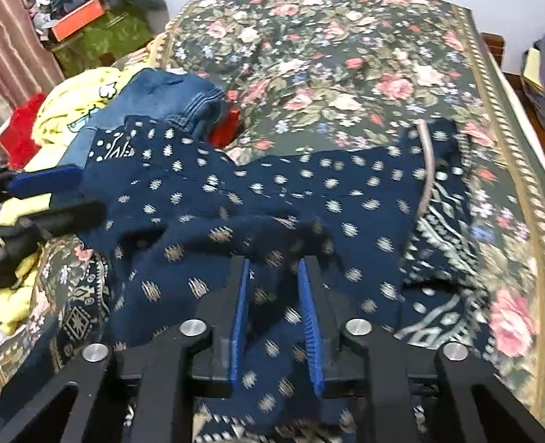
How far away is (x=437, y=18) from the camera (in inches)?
19.55

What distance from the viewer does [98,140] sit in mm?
356

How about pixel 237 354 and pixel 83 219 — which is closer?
pixel 237 354

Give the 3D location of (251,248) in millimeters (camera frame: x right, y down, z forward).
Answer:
(-12, 15, 174)

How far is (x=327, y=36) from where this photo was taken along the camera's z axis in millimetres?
541

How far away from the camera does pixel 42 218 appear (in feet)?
0.43

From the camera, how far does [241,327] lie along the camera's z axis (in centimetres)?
8.5

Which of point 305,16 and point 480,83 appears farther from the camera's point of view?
point 305,16

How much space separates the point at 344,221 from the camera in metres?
0.25

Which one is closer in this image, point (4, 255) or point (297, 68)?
point (4, 255)

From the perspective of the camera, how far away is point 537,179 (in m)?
0.28

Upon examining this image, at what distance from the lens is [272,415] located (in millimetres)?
167

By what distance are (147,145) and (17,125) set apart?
588 millimetres

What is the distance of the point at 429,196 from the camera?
242 mm

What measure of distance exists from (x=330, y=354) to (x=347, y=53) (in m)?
0.50

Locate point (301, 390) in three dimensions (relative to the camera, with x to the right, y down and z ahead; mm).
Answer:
(17, 99, 165)

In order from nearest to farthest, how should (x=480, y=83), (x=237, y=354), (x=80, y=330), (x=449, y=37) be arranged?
(x=237, y=354), (x=80, y=330), (x=480, y=83), (x=449, y=37)

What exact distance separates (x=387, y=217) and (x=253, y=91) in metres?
0.41

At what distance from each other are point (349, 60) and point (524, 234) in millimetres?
369

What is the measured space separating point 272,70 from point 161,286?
1.639ft

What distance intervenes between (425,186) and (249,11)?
0.59 metres

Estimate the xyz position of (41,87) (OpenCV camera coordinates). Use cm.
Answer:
(-135.4, -73.6, 136.5)

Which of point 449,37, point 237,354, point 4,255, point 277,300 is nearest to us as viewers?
point 237,354
